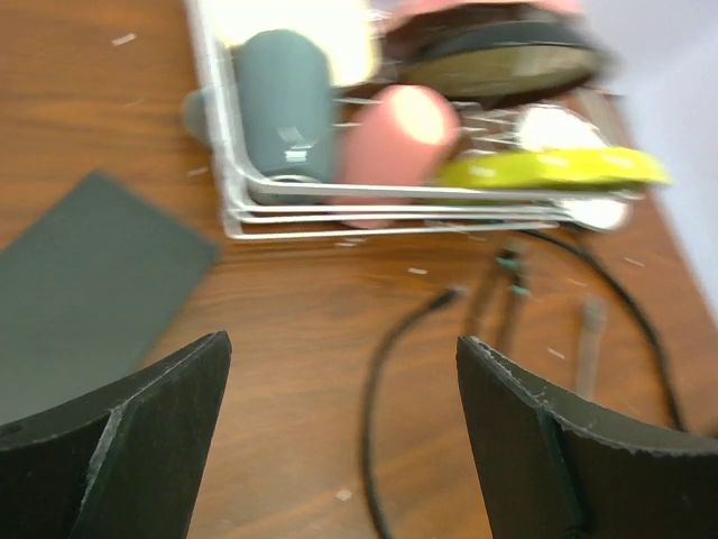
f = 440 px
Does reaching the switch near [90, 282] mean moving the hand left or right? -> left
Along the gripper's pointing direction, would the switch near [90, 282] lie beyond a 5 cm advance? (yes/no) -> yes
